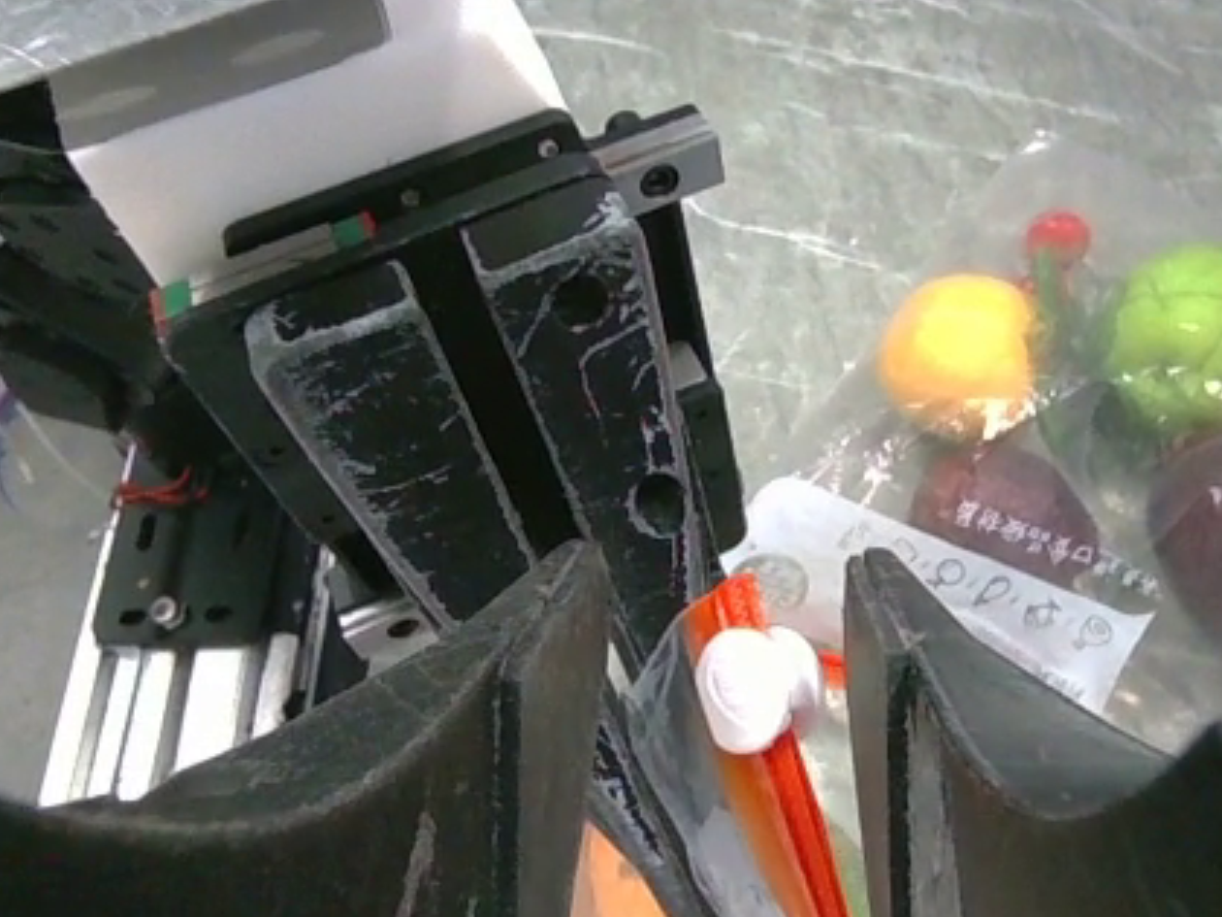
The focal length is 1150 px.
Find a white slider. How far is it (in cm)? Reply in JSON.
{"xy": [757, 679], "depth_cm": 14.7}
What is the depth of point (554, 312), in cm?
14.6
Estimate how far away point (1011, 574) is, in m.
0.373
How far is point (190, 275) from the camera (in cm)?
14.9
